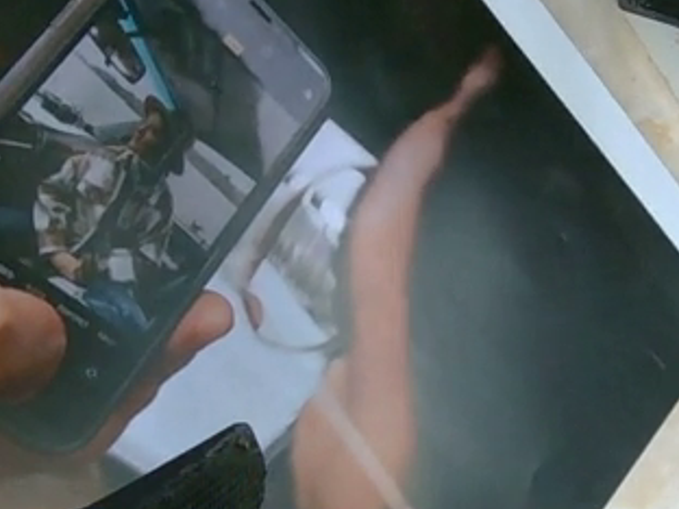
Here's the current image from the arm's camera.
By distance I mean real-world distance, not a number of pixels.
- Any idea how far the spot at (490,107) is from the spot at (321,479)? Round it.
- Somewhere around 13 centimetres.
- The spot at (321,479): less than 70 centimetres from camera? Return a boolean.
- true
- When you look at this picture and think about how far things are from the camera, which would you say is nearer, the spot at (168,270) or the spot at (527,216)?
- The spot at (168,270), by the look of it.
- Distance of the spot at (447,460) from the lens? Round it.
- 32 centimetres or so.
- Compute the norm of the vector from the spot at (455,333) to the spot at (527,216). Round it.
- approx 5 centimetres
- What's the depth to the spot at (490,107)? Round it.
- 32 centimetres from the camera.
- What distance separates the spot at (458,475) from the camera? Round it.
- 32 centimetres or so.
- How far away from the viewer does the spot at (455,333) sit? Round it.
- 32 centimetres, roughly.
